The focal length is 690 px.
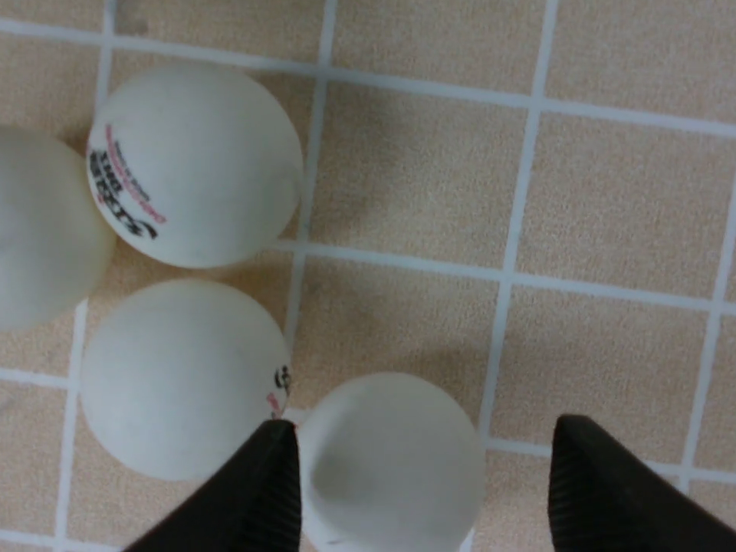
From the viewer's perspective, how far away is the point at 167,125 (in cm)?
12.1

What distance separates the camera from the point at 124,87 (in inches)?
5.06

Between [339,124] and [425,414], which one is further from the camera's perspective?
[339,124]

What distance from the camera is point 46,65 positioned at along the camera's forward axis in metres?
0.160

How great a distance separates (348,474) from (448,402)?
0.025 meters

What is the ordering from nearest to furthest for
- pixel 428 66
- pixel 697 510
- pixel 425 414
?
pixel 697 510
pixel 425 414
pixel 428 66

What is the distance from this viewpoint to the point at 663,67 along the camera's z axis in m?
0.153

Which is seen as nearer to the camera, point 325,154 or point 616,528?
point 616,528

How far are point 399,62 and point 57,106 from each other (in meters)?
0.077

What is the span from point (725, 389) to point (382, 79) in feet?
0.348

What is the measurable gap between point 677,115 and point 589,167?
2.2 cm

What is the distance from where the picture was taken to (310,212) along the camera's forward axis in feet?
0.524

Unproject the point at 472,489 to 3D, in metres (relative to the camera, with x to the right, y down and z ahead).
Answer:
(0.020, 0.041, 0.132)

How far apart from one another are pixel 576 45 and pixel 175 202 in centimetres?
9.3

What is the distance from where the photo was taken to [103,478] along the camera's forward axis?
16.8cm

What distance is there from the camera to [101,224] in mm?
139

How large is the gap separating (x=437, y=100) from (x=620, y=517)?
0.101 m

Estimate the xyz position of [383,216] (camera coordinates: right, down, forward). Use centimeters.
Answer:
(0.4, -1.4, 15.9)

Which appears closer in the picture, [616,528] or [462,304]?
[616,528]

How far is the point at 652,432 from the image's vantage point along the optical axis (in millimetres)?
160

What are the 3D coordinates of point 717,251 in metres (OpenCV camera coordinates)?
(0.079, -0.006, 0.155)

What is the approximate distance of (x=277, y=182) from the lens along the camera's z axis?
13.0cm

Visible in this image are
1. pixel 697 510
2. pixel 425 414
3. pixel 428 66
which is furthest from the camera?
pixel 428 66
